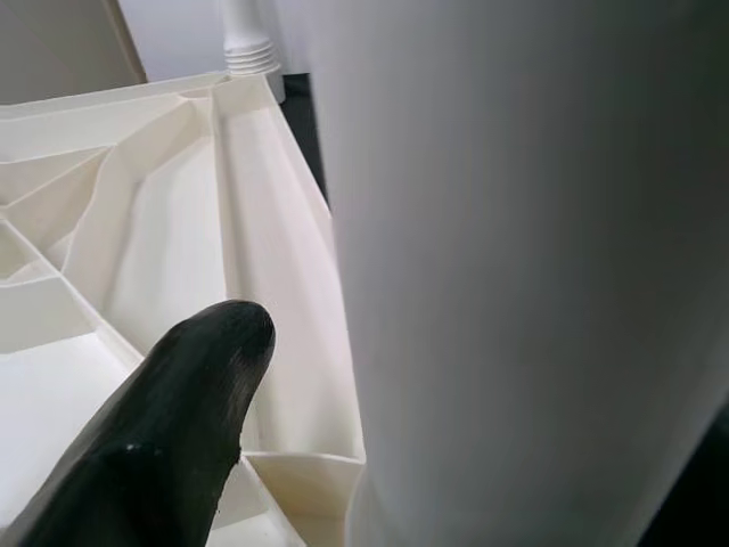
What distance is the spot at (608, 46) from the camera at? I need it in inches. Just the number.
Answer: 1.4
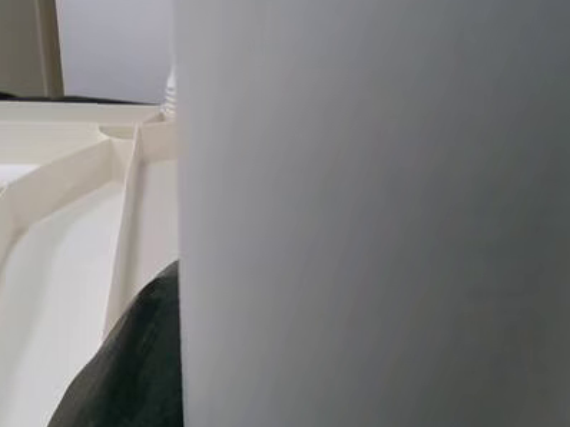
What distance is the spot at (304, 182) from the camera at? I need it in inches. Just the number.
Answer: 1.9
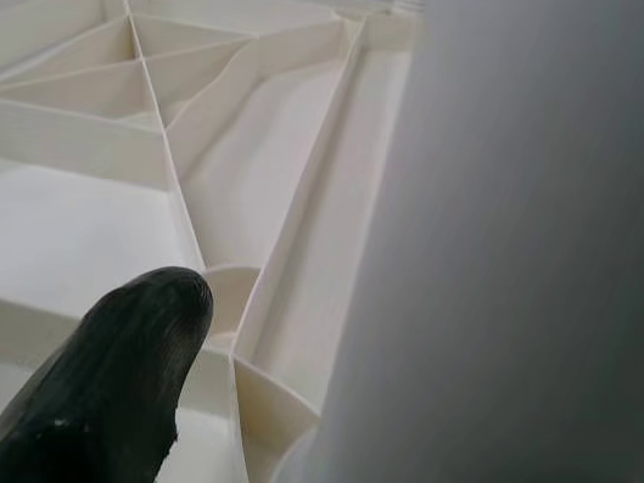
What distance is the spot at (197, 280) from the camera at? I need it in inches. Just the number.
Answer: 3.7
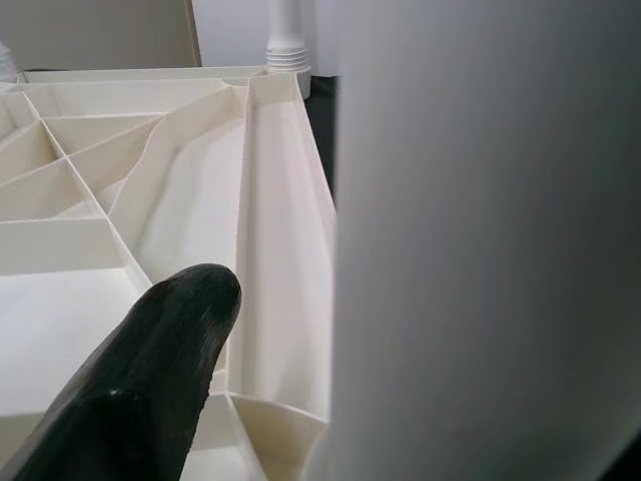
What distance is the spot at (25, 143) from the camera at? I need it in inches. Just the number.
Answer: 13.1
